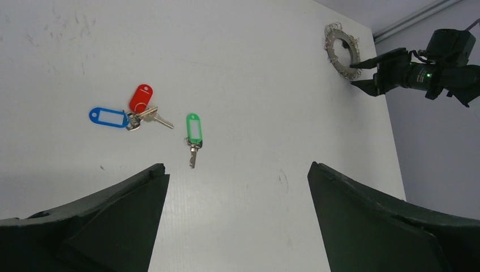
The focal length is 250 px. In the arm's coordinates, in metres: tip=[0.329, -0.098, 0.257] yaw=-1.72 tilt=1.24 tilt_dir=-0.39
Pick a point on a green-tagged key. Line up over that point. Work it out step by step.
Green-tagged key: at (194, 126)
Spot straight below the gripper: (146, 191)
Offset right in the image: about 0.062 m
Offset up in the image: about 0.104 m
Image right, in the arm's axes = (cos(yaw), sin(yaw)) = (cos(-1.72), sin(-1.72)) = (-0.149, -0.989)
Image up, in the arm's axes = (-sin(yaw), cos(yaw)) = (0.989, -0.149)
Move = offset right * image right + offset up * image up = 0.062 * (-0.149, -0.989) + 0.104 * (0.989, -0.149) = (0.094, -0.077) m
Goal = tip + move = (0.329, -0.098) + (0.094, -0.077) = (0.423, -0.175) m
Length of the move = sqrt(0.094^2 + (-0.077)^2) = 0.122 m
Lined up before moving (within 0.02 m)? 0.122 >= 0.02, so no
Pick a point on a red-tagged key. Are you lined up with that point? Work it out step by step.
Red-tagged key: at (142, 96)
Spot straight below the gripper: (146, 191)
Offset right in the image: about -0.022 m
Offset up in the image: about 0.132 m
Image right, in the arm's axes = (cos(yaw), sin(yaw)) = (cos(-1.72), sin(-1.72)) = (-0.149, -0.989)
Image up, in the arm's axes = (-sin(yaw), cos(yaw)) = (0.989, -0.149)
Move = offset right * image right + offset up * image up = -0.022 * (-0.149, -0.989) + 0.132 * (0.989, -0.149) = (0.134, 0.002) m
Goal = tip + move = (0.329, -0.098) + (0.134, 0.002) = (0.463, -0.096) m
Length of the move = sqrt(0.134^2 + 0.002^2) = 0.134 m
Lined up (within 0.02 m)? 0.134 >= 0.02, so no
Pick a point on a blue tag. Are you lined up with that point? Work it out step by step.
Blue tag: at (104, 116)
Spot straight below the gripper: (146, 191)
Offset right in the image: about -0.065 m
Offset up in the image: about 0.093 m
Image right, in the arm's axes = (cos(yaw), sin(yaw)) = (cos(-1.72), sin(-1.72)) = (-0.149, -0.989)
Image up, in the arm's axes = (-sin(yaw), cos(yaw)) = (0.989, -0.149)
Move = offset right * image right + offset up * image up = -0.065 * (-0.149, -0.989) + 0.093 * (0.989, -0.149) = (0.102, 0.050) m
Goal = tip + move = (0.329, -0.098) + (0.102, 0.050) = (0.431, -0.048) m
Length of the move = sqrt(0.102^2 + 0.050^2) = 0.114 m
Lined up (within 0.02 m)? 0.114 >= 0.02, so no
